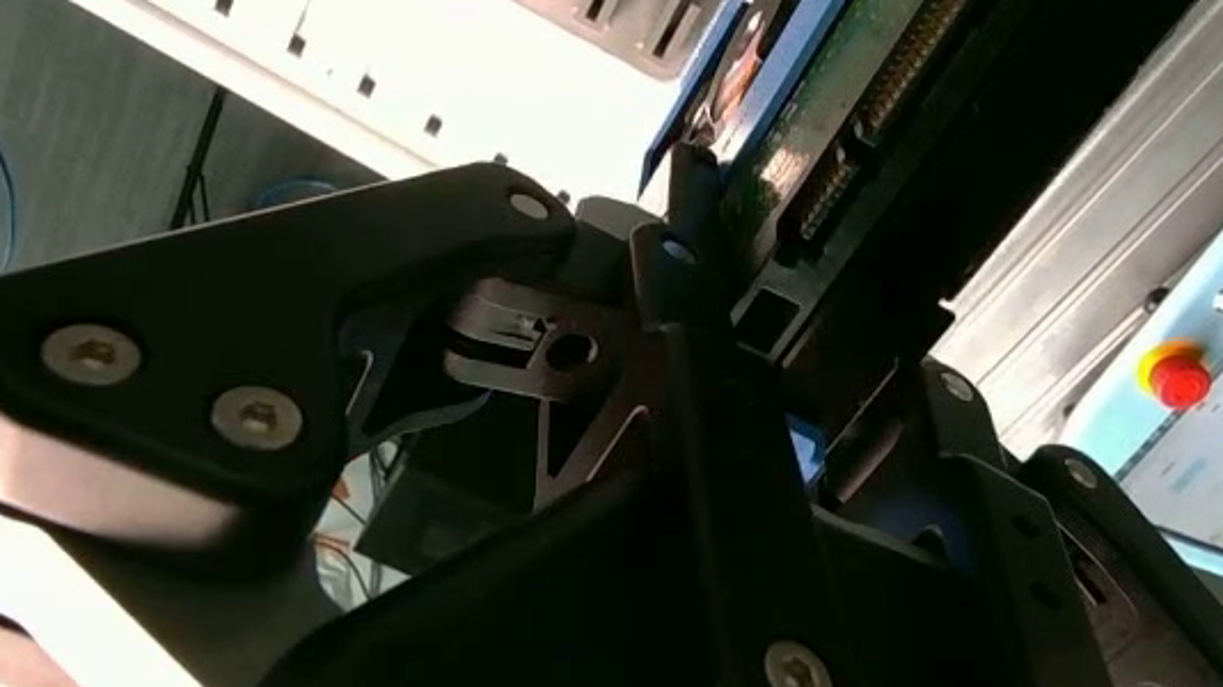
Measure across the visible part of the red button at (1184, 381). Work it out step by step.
Actual span ≈ 3.0 cm
Edge pixels: (1150, 381), (1210, 381)
Apparent span = 1210 − 1150 = 60 px
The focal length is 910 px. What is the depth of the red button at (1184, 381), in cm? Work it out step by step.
Distance from the camera = focal length × actual span ÷ apparent span = 910 × 3.0 ÷ 60 = 45.5 cm
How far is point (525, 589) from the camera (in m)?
0.07
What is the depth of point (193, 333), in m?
0.08
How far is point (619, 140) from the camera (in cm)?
49.0
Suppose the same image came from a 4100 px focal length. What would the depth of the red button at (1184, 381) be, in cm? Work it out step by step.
Distance from the camera = focal length × actual span ÷ apparent span = 4100 × 3.0 ÷ 60 = 205.0 cm
